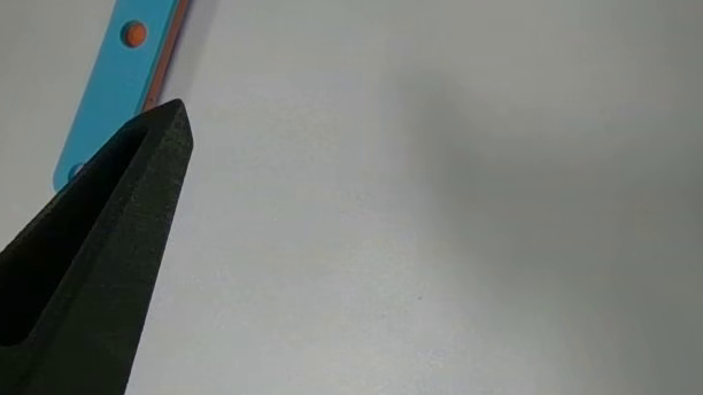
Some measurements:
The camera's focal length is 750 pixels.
Give me the depth of pixel [236, 152]. Roughly is fine.
Roughly 0.25 meters.
So how far away from us is pixel [550, 115] in this picture? Roughly is fine.
Roughly 0.23 meters.
From this vantage point, how far off is pixel [379, 280]? Roughly is fine.
Roughly 0.24 meters.
